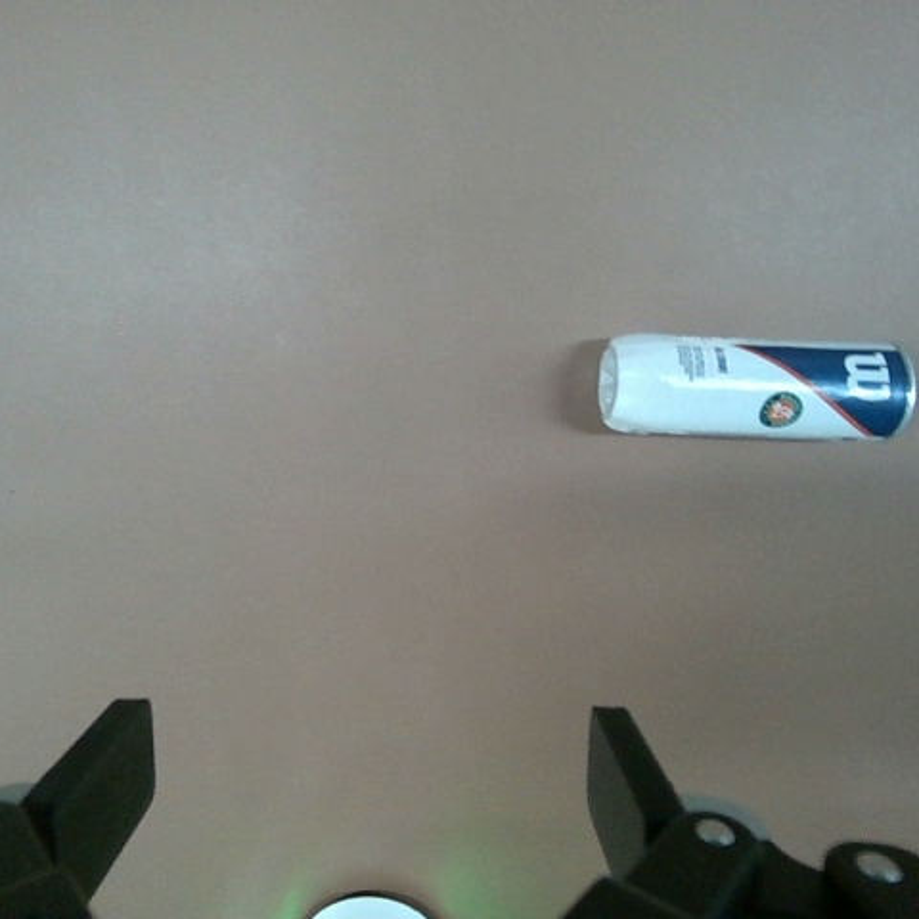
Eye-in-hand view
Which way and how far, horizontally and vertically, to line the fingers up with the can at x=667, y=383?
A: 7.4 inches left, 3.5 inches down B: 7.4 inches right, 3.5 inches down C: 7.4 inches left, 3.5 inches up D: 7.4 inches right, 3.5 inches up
D
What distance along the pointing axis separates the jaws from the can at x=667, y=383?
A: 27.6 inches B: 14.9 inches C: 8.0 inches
B
